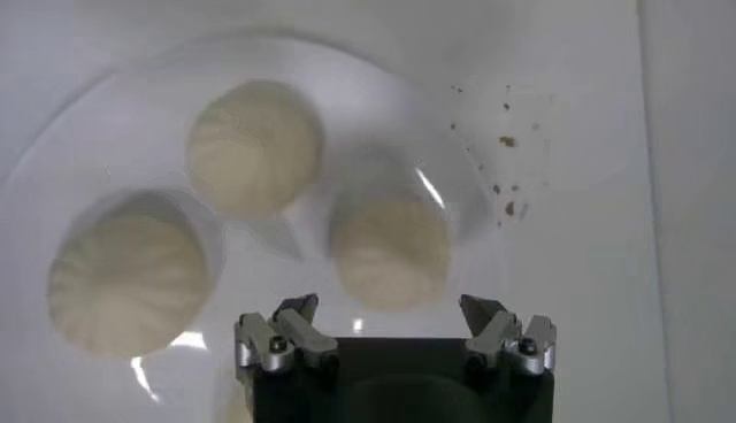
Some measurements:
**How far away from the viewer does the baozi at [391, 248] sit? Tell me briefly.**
Roughly 27.6 cm from the viewpoint.

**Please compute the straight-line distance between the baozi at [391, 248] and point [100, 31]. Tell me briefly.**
That's roughly 24.1 cm.

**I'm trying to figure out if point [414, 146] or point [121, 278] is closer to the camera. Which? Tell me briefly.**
The closer one is point [121, 278].

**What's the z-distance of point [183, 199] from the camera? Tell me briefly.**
That's 24.6 cm.

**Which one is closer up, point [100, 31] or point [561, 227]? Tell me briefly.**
Point [100, 31] is the nearer one.

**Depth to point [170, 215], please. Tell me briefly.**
That's 24.5 cm.

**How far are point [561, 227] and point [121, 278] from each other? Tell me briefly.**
Approximately 32.5 cm.

